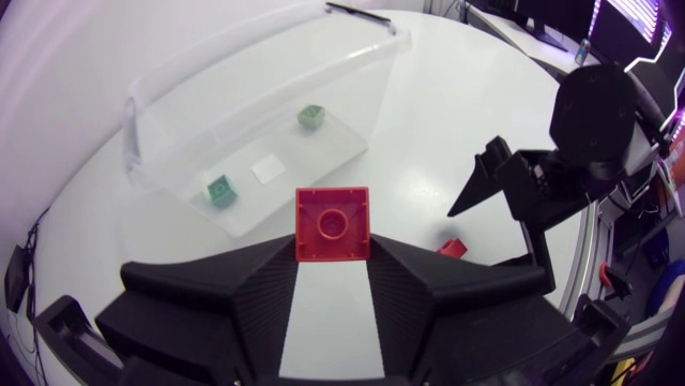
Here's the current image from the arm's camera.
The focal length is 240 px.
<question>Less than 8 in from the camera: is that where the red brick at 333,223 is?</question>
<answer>Yep</answer>
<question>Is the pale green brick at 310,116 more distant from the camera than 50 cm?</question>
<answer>Nope</answer>
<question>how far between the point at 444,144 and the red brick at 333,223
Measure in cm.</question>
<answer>Approximately 31.2 cm</answer>
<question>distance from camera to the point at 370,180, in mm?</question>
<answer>Approximately 318 mm</answer>
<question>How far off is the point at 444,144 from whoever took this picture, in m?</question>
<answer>Approximately 0.351 m</answer>
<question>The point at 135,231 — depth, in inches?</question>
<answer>Approximately 11.0 in</answer>
